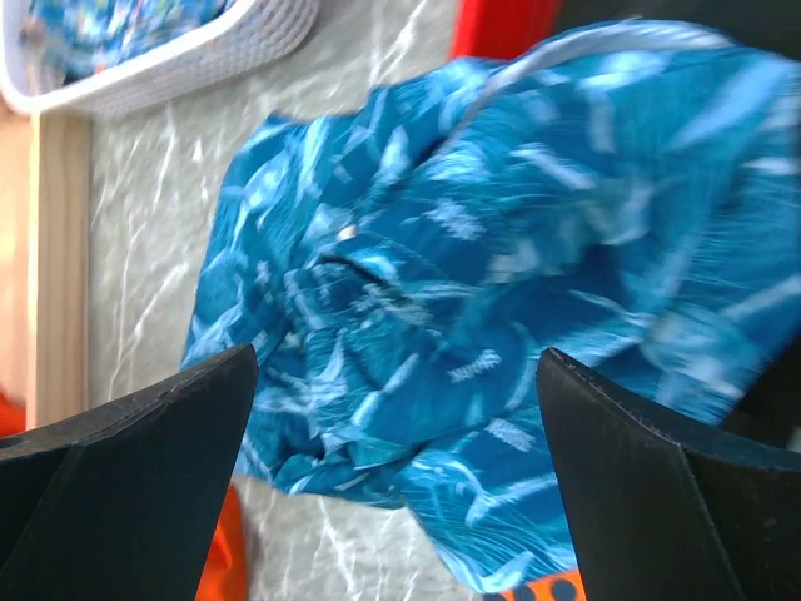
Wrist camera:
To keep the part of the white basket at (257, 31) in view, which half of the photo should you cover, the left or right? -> right
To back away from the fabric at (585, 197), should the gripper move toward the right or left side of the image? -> left
